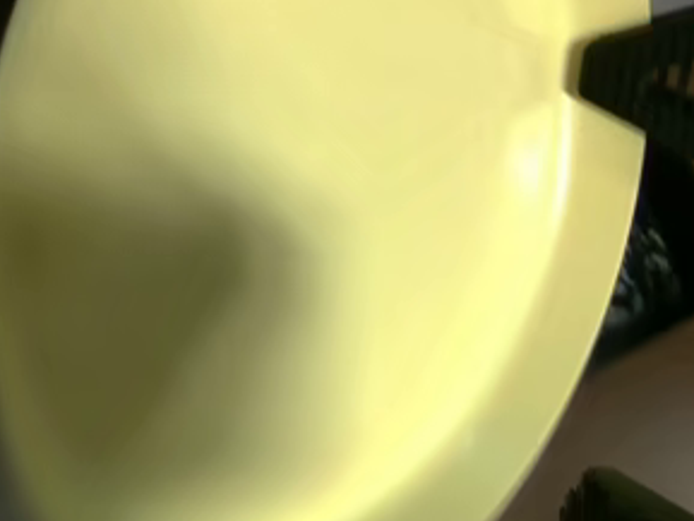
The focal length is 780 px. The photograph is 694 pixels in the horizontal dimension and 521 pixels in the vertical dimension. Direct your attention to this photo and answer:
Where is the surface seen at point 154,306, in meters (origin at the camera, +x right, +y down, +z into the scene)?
(-0.034, 0.008, 0.134)

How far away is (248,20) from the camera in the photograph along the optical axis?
133 mm

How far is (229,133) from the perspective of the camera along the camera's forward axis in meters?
0.136

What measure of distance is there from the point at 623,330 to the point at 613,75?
0.394 meters

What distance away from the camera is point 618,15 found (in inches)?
7.94

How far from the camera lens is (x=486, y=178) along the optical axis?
0.672 feet

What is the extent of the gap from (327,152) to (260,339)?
40 millimetres

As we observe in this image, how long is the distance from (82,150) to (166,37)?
23 mm

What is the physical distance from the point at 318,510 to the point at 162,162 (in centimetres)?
8.8

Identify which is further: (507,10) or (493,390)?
(493,390)

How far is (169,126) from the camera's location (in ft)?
0.410

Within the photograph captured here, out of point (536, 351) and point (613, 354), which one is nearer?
point (536, 351)

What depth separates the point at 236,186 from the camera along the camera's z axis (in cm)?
14.1

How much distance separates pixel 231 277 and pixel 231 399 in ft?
0.080

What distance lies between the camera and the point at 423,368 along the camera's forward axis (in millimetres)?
199

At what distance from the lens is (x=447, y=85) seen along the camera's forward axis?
0.186 meters

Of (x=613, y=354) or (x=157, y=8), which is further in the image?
(x=613, y=354)

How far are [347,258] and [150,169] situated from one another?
5.9 cm

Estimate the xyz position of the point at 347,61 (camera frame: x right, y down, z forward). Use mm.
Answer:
(0, -40, 158)

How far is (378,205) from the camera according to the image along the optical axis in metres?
0.177

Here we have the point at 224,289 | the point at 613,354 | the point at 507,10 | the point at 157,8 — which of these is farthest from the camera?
the point at 613,354

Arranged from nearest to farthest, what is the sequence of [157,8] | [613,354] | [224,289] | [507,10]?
1. [157,8]
2. [224,289]
3. [507,10]
4. [613,354]

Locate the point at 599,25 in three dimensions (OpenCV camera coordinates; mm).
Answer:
(62, -59, 203)
